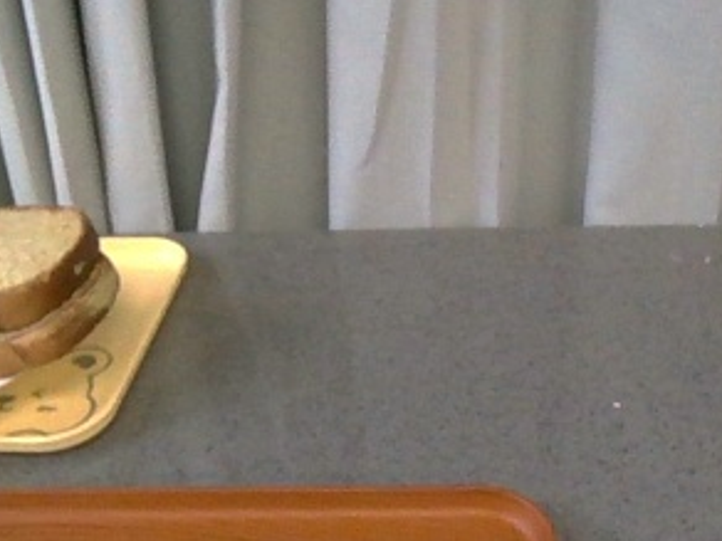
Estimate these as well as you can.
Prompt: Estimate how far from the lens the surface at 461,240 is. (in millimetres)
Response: approx. 705 mm

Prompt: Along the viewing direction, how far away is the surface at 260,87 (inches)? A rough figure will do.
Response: approx. 27 in

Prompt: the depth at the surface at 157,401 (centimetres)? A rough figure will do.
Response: approx. 55 cm

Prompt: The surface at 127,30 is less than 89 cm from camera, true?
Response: yes

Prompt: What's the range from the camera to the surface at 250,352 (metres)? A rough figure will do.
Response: approx. 0.59 m

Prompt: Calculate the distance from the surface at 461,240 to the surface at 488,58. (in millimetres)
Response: approx. 128 mm

